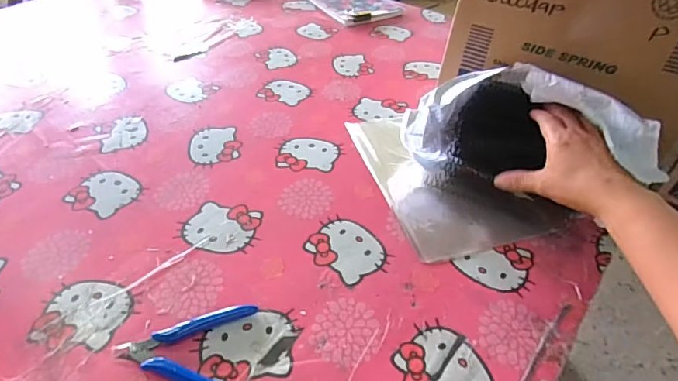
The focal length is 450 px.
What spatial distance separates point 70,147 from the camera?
0.581 m

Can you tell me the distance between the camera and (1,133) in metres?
0.593

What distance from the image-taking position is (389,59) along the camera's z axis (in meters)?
0.816

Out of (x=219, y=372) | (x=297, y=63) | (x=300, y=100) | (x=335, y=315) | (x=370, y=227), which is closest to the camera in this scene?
(x=219, y=372)

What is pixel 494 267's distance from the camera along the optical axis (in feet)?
1.597

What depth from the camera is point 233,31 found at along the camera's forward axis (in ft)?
2.880

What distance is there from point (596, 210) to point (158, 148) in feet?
1.678

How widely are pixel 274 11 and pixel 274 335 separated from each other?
774 millimetres

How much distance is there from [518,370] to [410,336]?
0.304ft

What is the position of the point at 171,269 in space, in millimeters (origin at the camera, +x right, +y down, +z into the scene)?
(-175, 82, 455)

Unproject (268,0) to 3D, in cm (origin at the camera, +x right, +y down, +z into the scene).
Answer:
(-16.8, -44.9, 101.2)

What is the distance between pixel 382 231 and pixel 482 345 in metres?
0.152

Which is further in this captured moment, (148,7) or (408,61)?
(148,7)

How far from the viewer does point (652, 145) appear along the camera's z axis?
17.58 inches

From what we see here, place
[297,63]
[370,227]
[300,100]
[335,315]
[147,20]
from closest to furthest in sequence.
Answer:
[335,315] → [370,227] → [300,100] → [297,63] → [147,20]

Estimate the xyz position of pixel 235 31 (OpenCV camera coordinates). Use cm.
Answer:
(-21.4, -32.7, 87.9)

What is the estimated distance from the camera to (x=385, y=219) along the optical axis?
527 millimetres

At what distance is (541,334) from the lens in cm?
43.6

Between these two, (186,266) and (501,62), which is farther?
(501,62)

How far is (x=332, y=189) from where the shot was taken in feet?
1.823

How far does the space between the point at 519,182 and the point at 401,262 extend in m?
0.147

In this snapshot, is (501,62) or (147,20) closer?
(501,62)

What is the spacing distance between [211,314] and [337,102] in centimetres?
39.8
